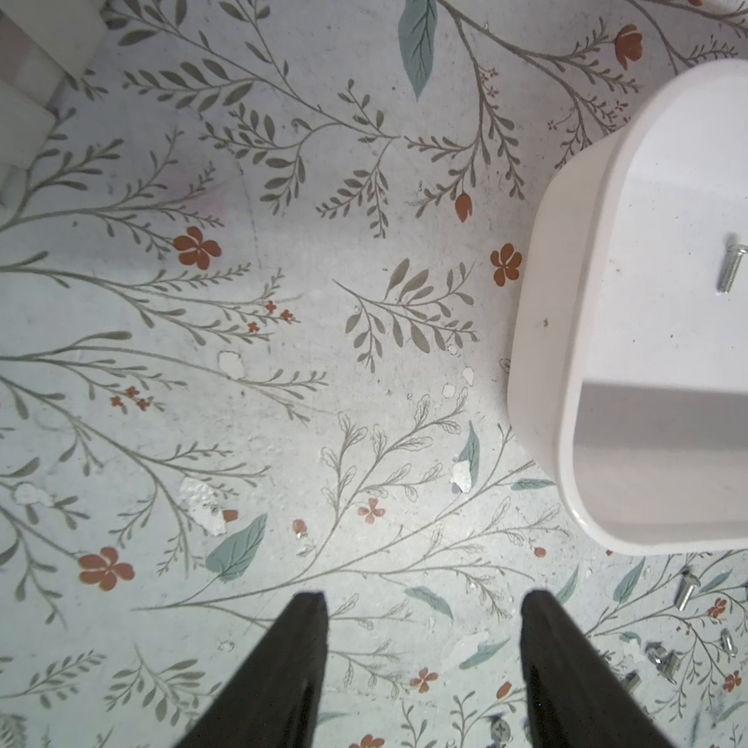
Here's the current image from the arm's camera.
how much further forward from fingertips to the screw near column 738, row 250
Roughly 15.5 cm.
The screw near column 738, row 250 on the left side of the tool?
no
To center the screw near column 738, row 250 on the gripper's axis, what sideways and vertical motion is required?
Right: 15.3 cm and up: 4.5 cm.
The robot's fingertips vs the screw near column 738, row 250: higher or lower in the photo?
Lower.
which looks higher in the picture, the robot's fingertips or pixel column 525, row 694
The robot's fingertips.
